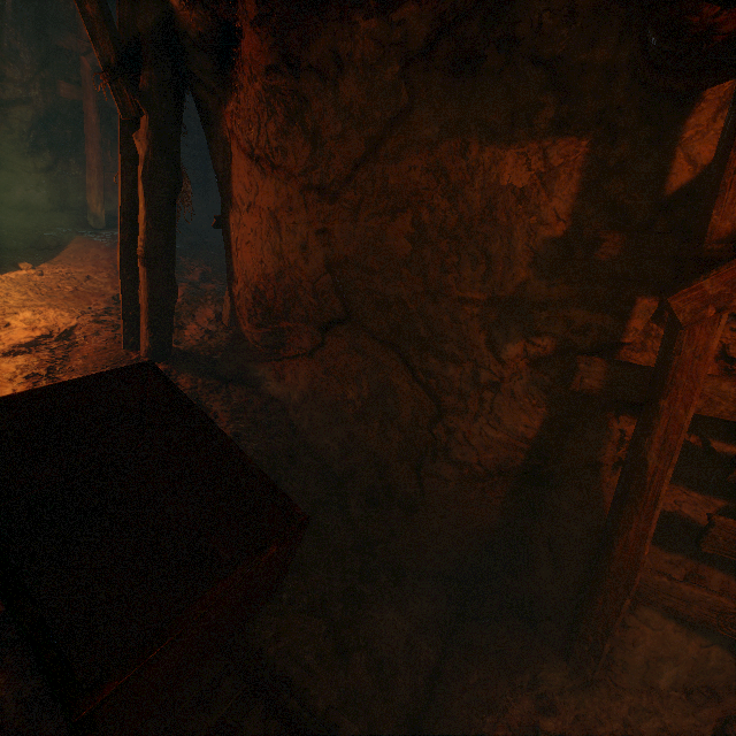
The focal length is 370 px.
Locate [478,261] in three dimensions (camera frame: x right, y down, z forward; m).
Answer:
(0.78, -0.75, 2.59)

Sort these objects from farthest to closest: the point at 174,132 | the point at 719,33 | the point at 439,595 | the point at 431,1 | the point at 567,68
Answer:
the point at 174,132, the point at 439,595, the point at 431,1, the point at 567,68, the point at 719,33

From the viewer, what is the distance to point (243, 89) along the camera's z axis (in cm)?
304

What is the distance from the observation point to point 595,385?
220 cm

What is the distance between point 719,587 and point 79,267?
8625 millimetres

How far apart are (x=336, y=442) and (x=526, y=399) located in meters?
2.08

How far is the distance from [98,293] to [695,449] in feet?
23.7

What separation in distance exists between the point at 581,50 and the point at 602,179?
0.63 m

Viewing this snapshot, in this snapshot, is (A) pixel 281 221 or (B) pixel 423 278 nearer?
(B) pixel 423 278

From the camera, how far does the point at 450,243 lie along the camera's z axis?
2652mm

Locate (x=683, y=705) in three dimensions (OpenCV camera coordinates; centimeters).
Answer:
(210, 224, 244)

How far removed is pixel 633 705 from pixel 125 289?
581 cm

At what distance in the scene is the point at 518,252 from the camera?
2400mm

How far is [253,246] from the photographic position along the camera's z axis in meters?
3.56

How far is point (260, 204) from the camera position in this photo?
3.33m

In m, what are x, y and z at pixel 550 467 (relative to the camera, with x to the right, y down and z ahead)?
(1.40, 0.77, 2.83)

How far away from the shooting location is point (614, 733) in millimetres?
2354

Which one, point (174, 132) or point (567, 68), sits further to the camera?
point (174, 132)

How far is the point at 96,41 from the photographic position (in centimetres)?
298

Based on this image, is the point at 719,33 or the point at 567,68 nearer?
the point at 719,33

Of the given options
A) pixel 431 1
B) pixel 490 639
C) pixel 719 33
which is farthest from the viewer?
pixel 490 639

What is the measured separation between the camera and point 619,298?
2.21 metres

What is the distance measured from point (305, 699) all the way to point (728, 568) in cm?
290
